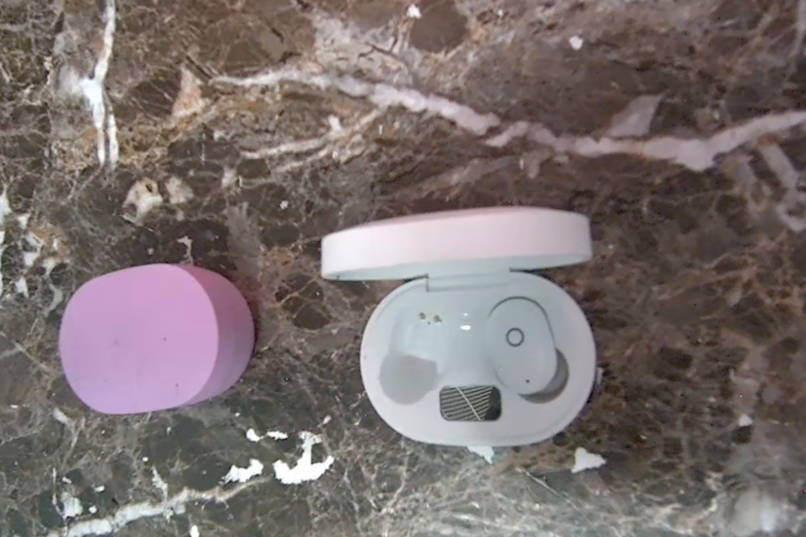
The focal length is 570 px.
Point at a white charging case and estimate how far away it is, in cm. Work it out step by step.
Pixel: (479, 340)
Edges: (364, 332), (587, 323)
Span in the image = sqrt((587 - 364)**2 + (332 - 323)**2) = 223 px
Actual span ~ 5.6 cm
Distance from the camera = focal length * actual span / span in the image = 570 * 5.6 / 223 = 14.3 cm
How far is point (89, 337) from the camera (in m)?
0.173
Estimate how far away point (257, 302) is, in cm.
18.2
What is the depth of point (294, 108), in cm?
17.5
